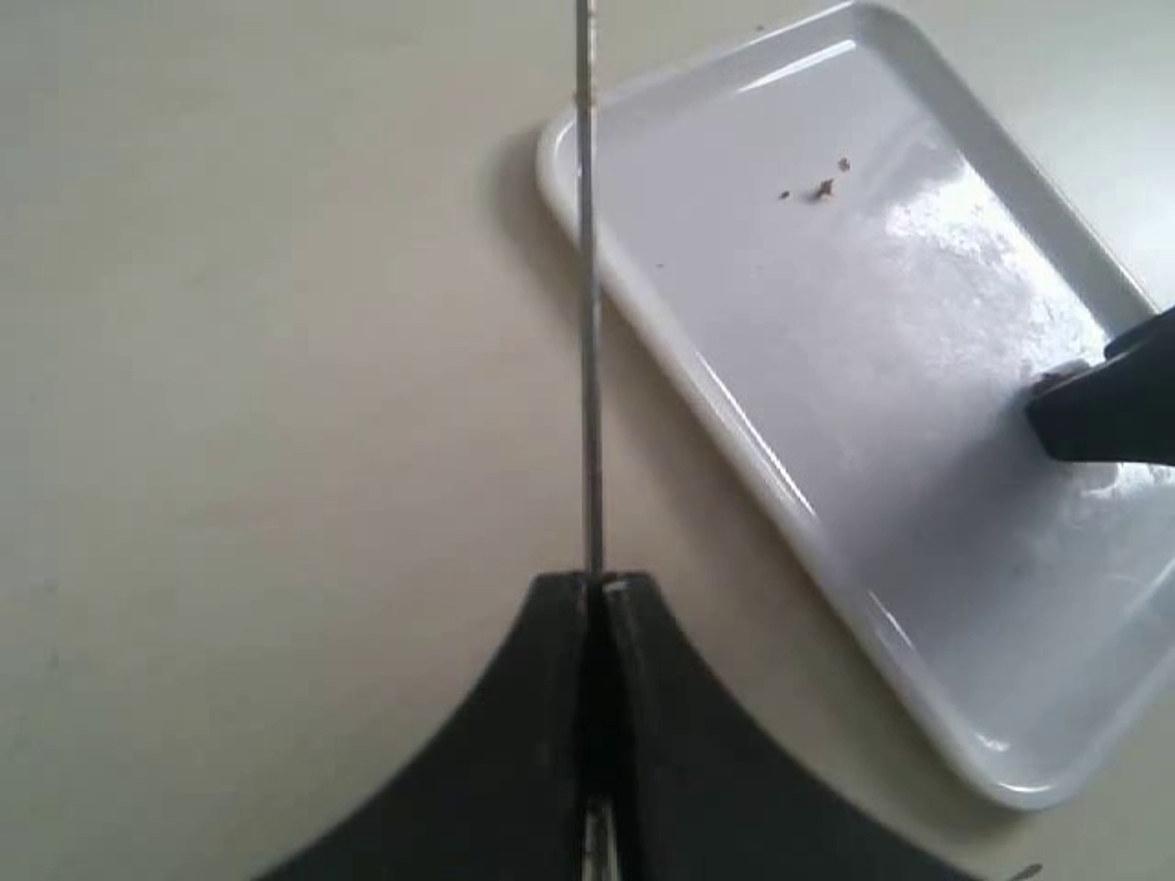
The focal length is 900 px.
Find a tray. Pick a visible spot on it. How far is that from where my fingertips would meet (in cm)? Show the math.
Where the fingertips would meet: at (597, 640), depth ≈ 12.0 cm
Tray: at (858, 334), depth ≈ 31.2 cm
Forward = object depth − fingertip depth = 31.2 − 12.0 = 19.2 cm
Right of the fingertips ≈ 9.2 cm
Down from the fingertips ≈ -5.4 cm
Distance = √(forward² + right² + down²) = √(19.2² + 9.2² + (-5.4)²) = 22.0 cm
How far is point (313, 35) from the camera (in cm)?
29.4
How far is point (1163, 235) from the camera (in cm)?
38.3
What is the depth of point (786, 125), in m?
0.338
